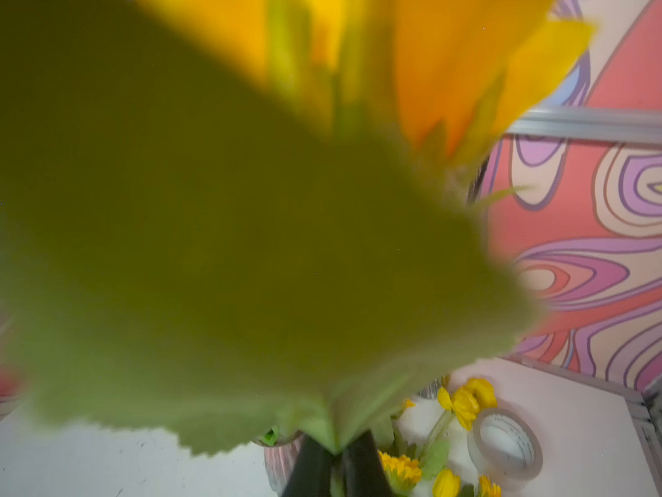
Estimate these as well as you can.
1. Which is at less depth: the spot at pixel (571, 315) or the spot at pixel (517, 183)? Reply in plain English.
Closer: the spot at pixel (517, 183)
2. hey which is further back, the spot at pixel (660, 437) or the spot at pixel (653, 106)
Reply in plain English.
Probably the spot at pixel (660, 437).
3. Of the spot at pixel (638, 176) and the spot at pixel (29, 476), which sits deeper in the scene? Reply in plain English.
The more distant is the spot at pixel (29, 476).
